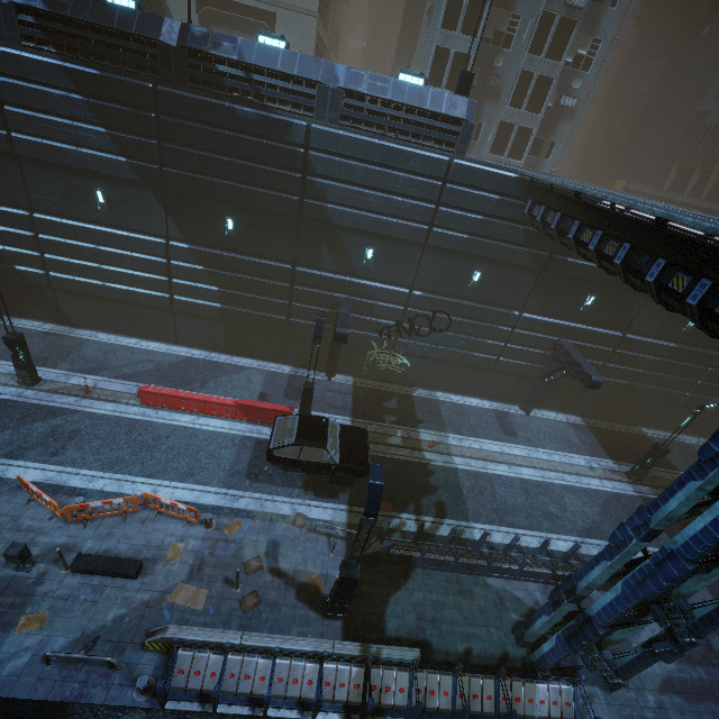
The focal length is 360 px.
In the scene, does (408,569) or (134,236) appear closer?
(408,569)

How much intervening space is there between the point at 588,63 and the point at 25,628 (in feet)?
133

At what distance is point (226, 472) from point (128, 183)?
43.4 feet

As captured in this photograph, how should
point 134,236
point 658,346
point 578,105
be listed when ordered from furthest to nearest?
point 578,105
point 658,346
point 134,236

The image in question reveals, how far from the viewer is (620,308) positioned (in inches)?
741

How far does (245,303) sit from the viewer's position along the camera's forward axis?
1866 centimetres

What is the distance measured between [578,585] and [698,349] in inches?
714

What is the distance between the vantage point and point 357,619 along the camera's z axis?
1092 cm

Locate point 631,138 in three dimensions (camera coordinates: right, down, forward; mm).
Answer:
(28134, -22797, 37125)

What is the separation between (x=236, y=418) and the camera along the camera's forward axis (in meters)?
16.5

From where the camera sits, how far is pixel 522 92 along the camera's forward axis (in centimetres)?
2519

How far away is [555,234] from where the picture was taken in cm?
1327

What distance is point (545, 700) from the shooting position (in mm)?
9781

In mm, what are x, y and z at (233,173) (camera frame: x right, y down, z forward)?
(-5400, -7944, 15359)

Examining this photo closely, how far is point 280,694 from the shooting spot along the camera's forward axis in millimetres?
8922

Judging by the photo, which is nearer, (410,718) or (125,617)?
(410,718)

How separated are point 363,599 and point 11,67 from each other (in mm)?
22856

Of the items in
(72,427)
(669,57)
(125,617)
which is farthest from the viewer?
(669,57)

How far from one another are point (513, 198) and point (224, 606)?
18.8 m

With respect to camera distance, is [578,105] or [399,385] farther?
[578,105]

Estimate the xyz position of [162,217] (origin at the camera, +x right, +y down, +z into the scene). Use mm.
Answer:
(-9083, -6547, 16562)

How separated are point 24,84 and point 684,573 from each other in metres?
25.0

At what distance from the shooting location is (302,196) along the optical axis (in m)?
16.2
